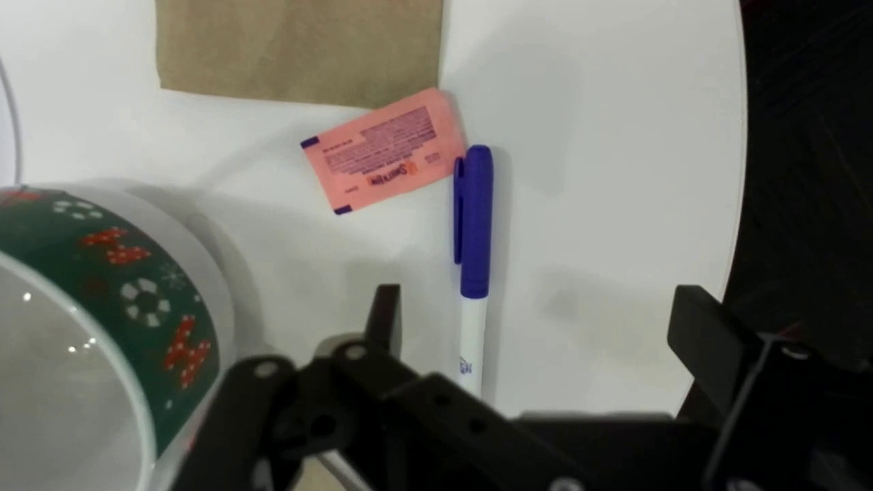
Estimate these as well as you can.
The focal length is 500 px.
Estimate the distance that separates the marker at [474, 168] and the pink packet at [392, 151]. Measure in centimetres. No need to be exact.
3 centimetres
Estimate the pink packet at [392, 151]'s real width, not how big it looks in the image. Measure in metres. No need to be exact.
0.03 metres
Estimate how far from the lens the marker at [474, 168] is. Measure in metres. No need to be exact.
0.20 metres
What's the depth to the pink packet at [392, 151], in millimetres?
203 millimetres
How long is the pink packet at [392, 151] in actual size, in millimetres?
61 millimetres
